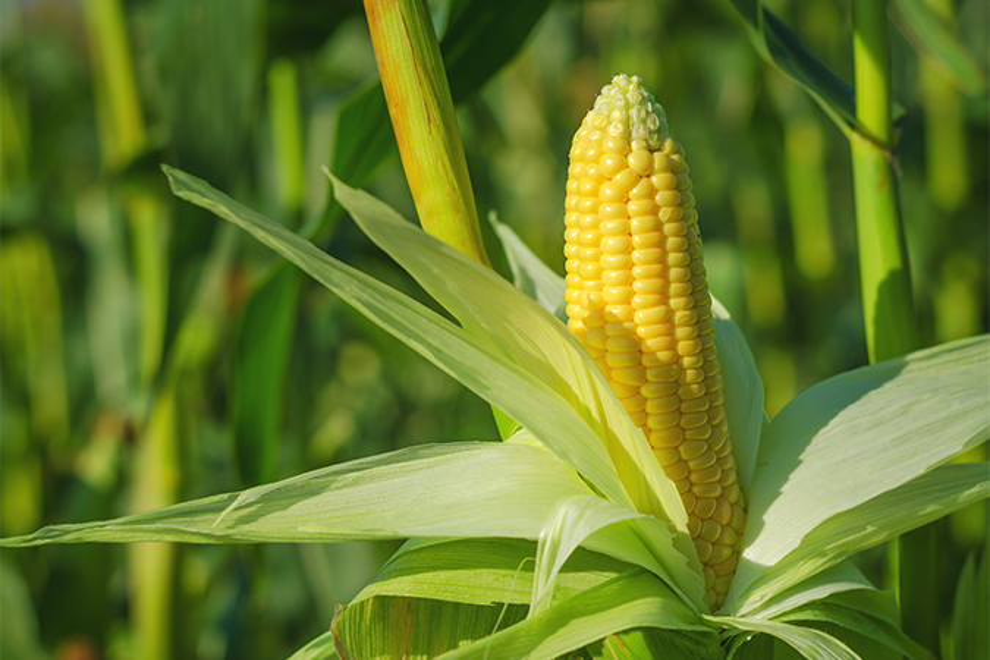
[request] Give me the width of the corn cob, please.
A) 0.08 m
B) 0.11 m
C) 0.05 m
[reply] C)
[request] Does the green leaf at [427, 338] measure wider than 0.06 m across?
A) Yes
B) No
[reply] B)
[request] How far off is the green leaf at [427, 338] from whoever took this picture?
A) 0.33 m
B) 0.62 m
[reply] A)
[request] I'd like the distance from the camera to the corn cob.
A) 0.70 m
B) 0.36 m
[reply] B)
